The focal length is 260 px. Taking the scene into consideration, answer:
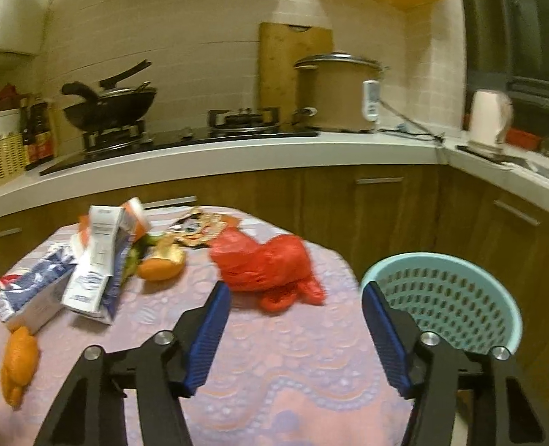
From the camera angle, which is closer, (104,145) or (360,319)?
(360,319)

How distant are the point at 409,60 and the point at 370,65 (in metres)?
0.661

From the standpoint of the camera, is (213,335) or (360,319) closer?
(213,335)

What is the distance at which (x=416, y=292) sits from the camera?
444 mm

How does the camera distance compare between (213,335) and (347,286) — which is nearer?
(213,335)

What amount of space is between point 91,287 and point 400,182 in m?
0.680

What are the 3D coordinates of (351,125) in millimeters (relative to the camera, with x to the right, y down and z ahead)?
(218, -284, 691)

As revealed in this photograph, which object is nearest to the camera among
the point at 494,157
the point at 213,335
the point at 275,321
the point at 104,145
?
the point at 213,335

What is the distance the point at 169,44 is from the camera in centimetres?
79.2

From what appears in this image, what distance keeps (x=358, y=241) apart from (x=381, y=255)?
0.357ft

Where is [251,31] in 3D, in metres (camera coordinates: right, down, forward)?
(-0.111, -0.773, 0.844)

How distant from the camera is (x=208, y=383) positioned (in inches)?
7.11

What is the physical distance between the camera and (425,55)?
2.917ft

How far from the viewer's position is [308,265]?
270 millimetres

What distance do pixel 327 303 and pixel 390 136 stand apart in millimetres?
603

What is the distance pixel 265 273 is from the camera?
0.241 metres

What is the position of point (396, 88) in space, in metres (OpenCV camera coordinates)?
(0.598, -0.680, 1.076)

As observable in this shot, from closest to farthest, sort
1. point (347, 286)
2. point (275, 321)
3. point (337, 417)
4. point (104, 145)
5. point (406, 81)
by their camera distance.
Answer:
point (337, 417), point (275, 321), point (347, 286), point (104, 145), point (406, 81)

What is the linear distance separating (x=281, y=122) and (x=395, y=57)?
782 mm

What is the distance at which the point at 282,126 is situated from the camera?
0.750 m

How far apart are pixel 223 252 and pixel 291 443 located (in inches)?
6.66

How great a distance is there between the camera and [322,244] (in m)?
0.643

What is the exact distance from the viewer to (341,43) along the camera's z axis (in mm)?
933
